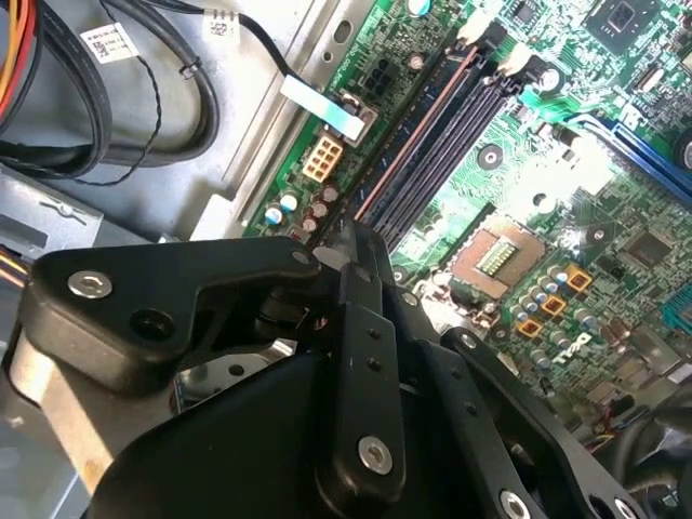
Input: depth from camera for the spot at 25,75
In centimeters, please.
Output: That's 14.0 centimeters.
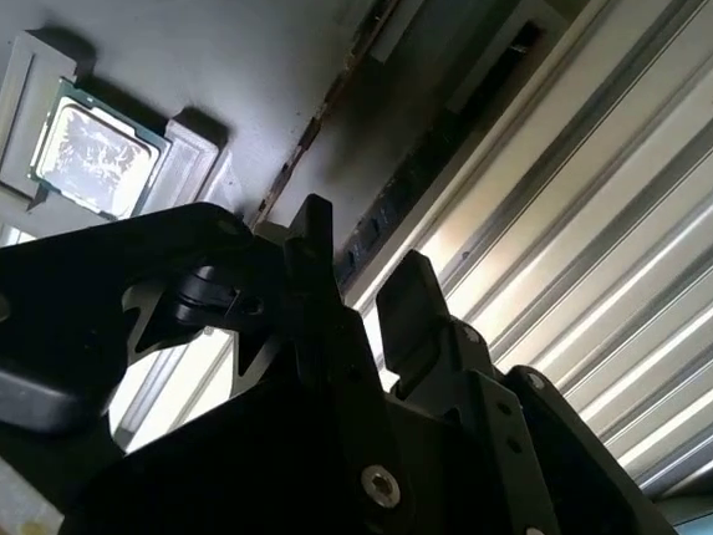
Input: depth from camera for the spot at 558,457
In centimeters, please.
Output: That's 9.4 centimeters.
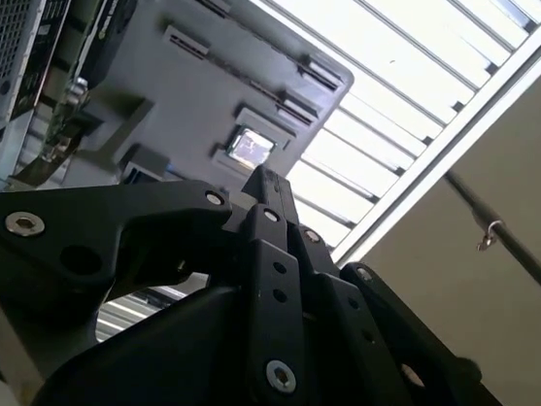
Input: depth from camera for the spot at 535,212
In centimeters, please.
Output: That's 132.4 centimeters.
